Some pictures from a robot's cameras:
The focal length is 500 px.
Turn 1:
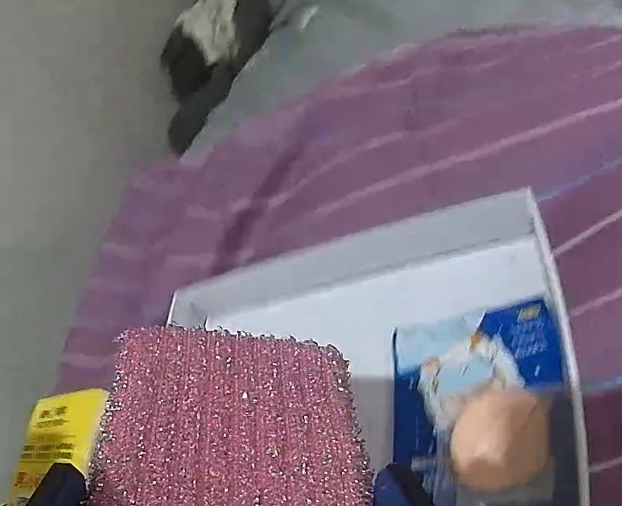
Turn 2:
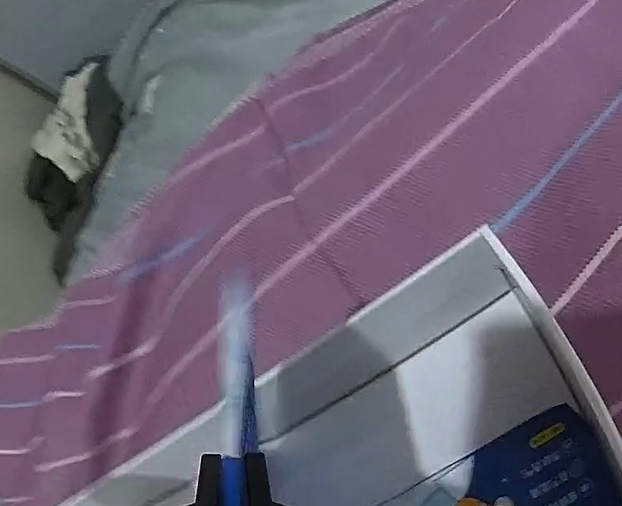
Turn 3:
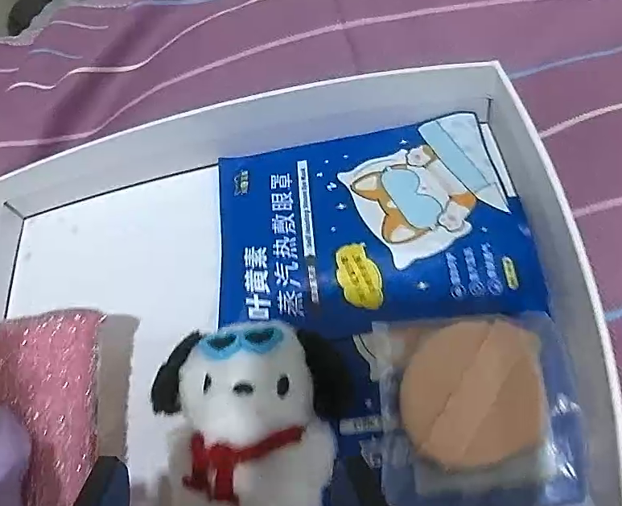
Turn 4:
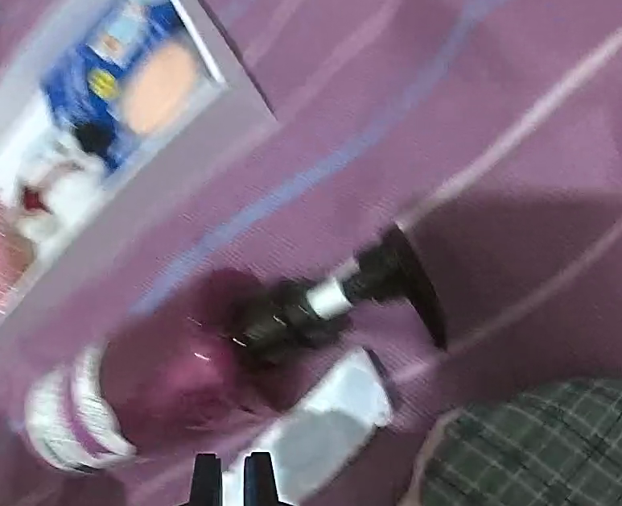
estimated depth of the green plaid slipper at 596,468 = 93 mm
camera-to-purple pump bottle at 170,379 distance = 150 mm
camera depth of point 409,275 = 138 mm
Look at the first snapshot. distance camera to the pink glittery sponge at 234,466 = 114 mm
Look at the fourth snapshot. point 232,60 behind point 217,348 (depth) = 67 mm
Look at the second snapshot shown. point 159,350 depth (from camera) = 252 mm
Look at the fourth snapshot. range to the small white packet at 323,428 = 144 mm
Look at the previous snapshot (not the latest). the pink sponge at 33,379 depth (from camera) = 163 mm
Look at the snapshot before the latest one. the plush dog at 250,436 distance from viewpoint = 140 mm
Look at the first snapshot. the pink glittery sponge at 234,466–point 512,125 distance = 286 mm
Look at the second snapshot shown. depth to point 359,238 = 199 mm
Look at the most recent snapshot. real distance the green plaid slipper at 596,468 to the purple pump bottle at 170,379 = 127 mm
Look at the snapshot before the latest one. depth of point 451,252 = 186 mm
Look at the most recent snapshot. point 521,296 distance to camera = 133 mm
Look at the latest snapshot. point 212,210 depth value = 209 mm
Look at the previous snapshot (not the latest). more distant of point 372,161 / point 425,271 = point 372,161
